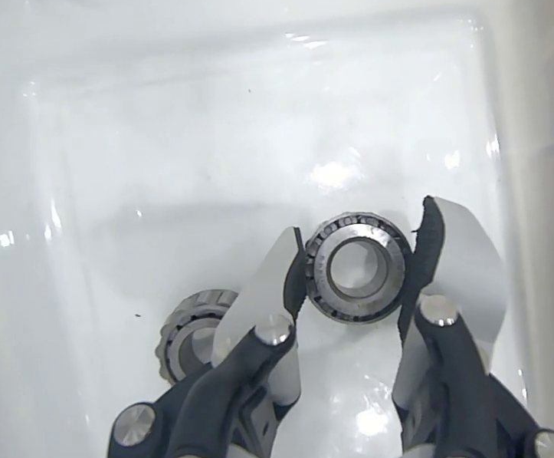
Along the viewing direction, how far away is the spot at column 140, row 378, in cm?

Roughly 14.3 centimeters from the viewpoint.

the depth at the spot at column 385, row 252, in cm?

The depth is 11.3 centimeters.

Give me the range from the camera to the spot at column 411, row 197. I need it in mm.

132 millimeters from the camera.

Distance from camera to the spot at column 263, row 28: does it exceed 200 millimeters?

nope

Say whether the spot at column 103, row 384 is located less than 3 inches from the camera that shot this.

nope

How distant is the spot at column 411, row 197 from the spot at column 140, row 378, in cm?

It's about 12.0 centimeters.

